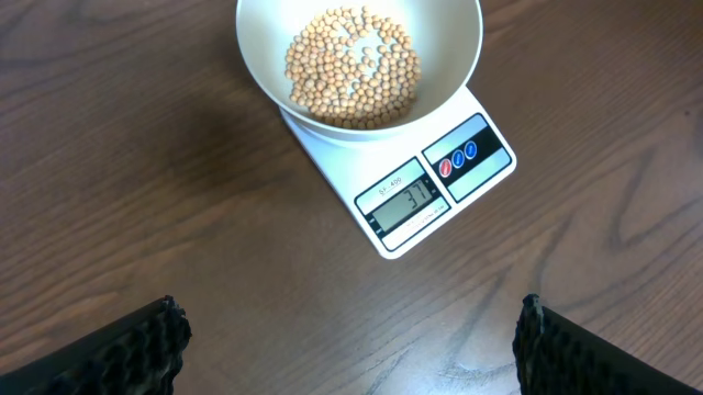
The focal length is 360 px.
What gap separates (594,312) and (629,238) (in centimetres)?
7.8

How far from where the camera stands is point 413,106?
28.9cm

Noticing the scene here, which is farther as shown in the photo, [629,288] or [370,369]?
[629,288]

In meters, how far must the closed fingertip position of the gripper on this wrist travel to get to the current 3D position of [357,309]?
0.21

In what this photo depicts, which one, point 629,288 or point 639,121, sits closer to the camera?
point 629,288

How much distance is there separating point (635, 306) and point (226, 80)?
42.6cm

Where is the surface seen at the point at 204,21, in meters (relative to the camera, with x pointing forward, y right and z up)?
(0.345, -0.146, 0.172)

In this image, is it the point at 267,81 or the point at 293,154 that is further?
the point at 293,154

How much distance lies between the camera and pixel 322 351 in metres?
0.29

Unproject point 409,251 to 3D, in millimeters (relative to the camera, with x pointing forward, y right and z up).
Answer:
(313, 48, -47)

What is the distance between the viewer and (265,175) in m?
0.32

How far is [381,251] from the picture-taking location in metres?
0.30

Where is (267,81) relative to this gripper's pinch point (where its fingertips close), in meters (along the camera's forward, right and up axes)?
(0.159, -0.061, 0.117)

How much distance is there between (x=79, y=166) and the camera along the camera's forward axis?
311mm

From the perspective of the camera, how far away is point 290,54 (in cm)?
29.3

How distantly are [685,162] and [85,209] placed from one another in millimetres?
560

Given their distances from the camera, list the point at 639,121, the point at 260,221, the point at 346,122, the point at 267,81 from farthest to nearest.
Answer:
the point at 639,121
the point at 260,221
the point at 346,122
the point at 267,81

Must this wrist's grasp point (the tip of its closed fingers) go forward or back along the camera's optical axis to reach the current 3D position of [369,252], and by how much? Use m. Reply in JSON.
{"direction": "forward", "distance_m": 0.216}

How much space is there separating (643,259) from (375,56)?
0.31 metres

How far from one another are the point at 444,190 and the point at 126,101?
299 mm

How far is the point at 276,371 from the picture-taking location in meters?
0.29

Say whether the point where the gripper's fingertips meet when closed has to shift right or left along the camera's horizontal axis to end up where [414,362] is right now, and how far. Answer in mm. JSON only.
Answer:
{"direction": "right", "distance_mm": 51}

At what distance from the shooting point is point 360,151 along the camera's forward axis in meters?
0.30

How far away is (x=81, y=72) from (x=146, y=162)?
0.11 meters

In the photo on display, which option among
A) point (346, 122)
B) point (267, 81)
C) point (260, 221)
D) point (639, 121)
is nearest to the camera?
point (267, 81)

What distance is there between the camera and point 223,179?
1.036 ft

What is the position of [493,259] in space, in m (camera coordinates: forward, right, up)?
(0.316, 0.124, -0.055)
